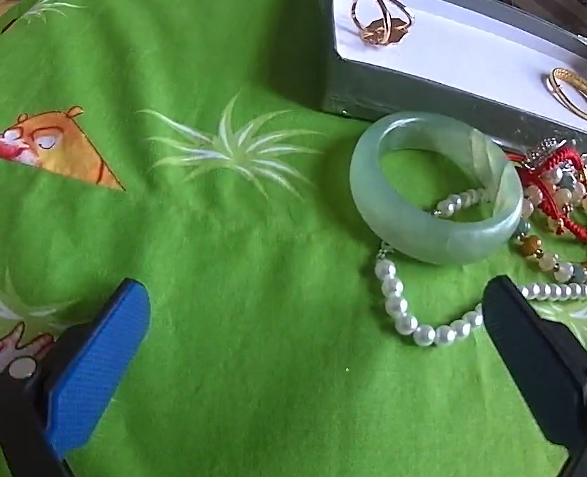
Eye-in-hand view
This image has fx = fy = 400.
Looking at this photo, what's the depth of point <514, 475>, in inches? 4.4 in
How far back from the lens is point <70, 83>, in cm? 16.6 cm
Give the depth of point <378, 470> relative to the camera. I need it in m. 0.110 m
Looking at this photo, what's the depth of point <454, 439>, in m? 0.118 m
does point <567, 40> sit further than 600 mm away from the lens nope
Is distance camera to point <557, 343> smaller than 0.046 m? nope
